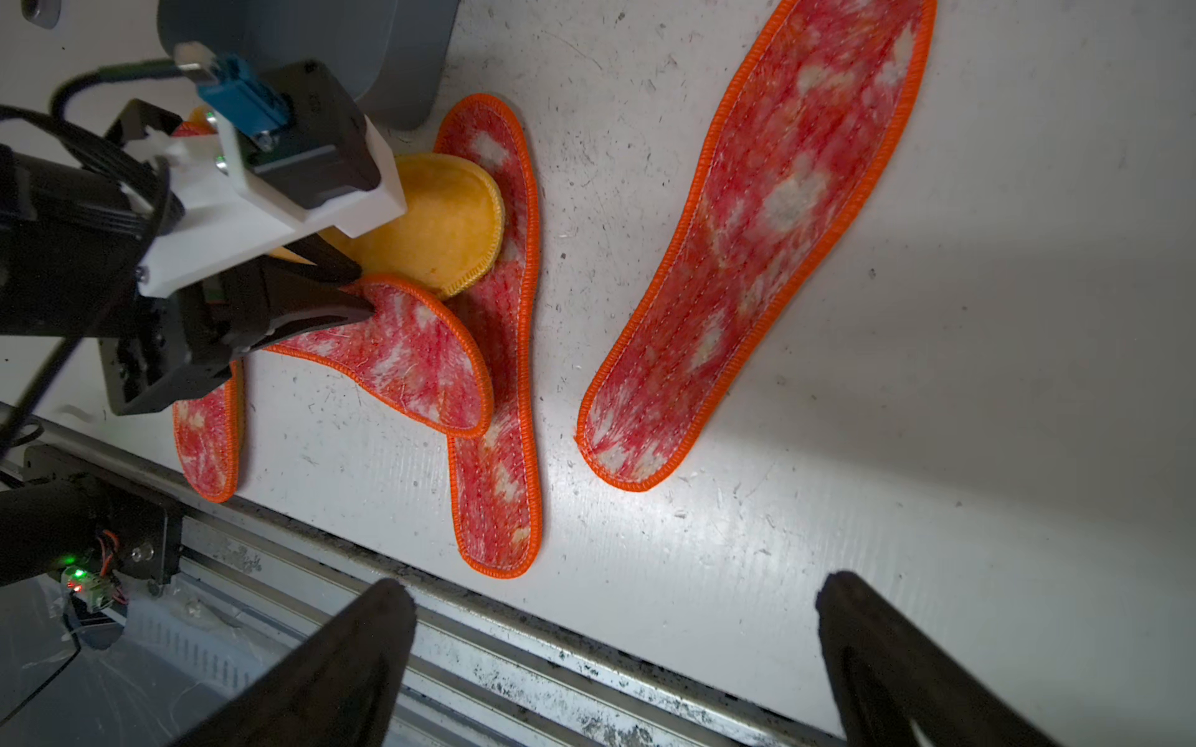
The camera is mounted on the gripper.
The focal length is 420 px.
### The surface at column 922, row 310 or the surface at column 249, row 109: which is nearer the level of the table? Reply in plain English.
The one that's lower is the surface at column 922, row 310.

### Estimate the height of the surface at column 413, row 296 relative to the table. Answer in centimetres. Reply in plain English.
The surface at column 413, row 296 is 1.8 cm above the table.

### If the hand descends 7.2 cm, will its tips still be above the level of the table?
Yep.

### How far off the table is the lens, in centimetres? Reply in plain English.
The camera is 20.4 cm above the table.

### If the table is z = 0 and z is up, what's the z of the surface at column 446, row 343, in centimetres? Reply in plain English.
Relative to the table, the height of the surface at column 446, row 343 is 1.6 cm.

